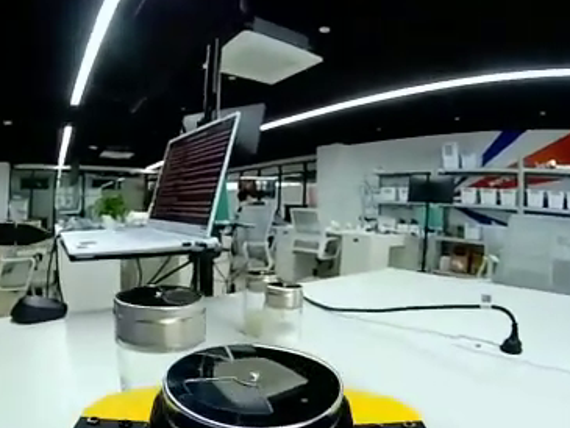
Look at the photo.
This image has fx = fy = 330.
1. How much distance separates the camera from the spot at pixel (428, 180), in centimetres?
382.8
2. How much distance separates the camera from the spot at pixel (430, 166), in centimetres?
492.7
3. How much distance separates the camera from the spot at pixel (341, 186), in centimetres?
546.3
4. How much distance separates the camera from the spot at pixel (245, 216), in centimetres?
288.7
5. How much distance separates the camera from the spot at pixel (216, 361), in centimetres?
9.9
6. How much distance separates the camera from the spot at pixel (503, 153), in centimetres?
433.0
